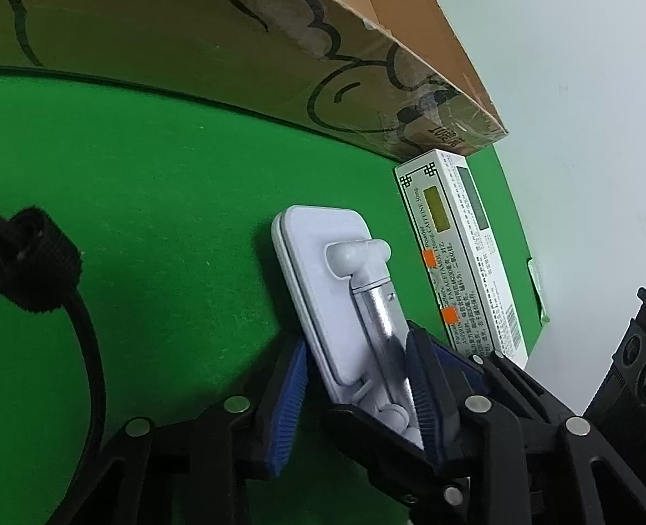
1. Which is the more faraway one, point (122, 231) or point (580, 373)?
point (580, 373)
2. Which is farther from the spot the photo was taken from, point (540, 339) or point (274, 7)?
point (540, 339)
3. Give the depth of point (457, 177) relative to the camera. No need to be exact.
approximately 212 millimetres
4. What's the camera depth reading for point (70, 158)? No need to be exact.
approximately 81 millimetres
